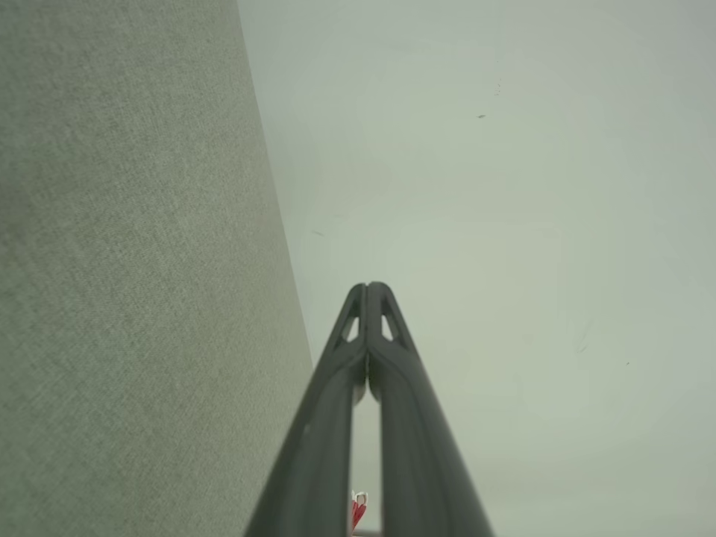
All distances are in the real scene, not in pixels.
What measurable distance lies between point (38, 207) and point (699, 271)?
0.80m

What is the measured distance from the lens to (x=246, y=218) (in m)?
0.34

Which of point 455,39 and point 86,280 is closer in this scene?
point 86,280

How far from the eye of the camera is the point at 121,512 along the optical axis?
17.5cm

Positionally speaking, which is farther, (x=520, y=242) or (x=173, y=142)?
(x=520, y=242)

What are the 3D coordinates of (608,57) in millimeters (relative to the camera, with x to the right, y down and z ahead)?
(312, -264, 444)

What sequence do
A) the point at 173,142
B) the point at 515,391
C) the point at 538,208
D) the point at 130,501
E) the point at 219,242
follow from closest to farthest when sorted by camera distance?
the point at 130,501, the point at 173,142, the point at 219,242, the point at 538,208, the point at 515,391

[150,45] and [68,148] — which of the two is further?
[150,45]

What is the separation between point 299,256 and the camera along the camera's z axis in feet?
2.05

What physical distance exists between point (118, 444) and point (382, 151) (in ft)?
1.53

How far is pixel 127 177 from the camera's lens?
184 mm

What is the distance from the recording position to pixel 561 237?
0.56 metres

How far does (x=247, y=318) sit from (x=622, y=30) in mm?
544

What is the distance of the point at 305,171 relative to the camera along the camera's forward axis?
55.4cm

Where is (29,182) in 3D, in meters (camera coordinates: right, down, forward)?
(-0.122, -0.032, 0.133)

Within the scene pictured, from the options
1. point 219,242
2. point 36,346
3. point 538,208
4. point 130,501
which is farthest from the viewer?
point 538,208

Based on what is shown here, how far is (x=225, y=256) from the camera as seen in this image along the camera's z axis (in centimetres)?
29.3

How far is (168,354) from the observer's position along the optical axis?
0.21m

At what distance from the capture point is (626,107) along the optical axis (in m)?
0.47

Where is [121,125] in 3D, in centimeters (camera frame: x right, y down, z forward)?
(-11.6, -7.0, 17.9)

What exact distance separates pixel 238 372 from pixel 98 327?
157mm

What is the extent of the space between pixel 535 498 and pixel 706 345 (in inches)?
20.43

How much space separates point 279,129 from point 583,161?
1.424 ft
